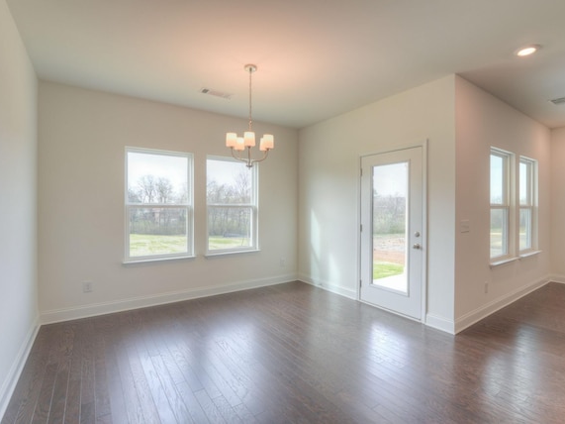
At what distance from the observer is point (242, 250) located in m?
5.04

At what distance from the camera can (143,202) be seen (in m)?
4.21

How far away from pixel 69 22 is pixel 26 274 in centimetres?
235

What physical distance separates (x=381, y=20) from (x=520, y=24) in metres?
1.12

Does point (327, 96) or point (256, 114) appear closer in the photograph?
point (327, 96)

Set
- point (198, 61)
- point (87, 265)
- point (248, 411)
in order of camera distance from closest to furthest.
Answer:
point (248, 411)
point (198, 61)
point (87, 265)

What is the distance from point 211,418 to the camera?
1.97 meters

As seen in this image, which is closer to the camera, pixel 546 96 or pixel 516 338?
pixel 516 338

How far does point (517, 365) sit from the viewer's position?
260 cm

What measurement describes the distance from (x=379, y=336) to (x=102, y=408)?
2556mm

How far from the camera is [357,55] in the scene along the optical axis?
289 centimetres

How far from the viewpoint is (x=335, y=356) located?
2785 millimetres

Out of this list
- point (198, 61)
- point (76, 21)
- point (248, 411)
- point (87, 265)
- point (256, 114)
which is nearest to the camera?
point (248, 411)

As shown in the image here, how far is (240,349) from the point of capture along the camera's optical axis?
9.61 feet

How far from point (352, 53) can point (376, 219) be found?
222cm

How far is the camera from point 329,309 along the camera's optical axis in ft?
13.3

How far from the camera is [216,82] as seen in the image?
356cm

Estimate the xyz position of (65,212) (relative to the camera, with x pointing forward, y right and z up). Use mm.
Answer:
(3649, -2614, -7)

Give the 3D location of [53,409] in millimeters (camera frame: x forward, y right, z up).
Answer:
(2074, -1566, -1355)

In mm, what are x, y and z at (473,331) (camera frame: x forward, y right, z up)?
(3296, 2133, -1330)

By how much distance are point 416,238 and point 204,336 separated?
272cm

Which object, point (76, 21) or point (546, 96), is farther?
point (546, 96)

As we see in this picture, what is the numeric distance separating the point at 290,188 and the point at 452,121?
9.66 feet
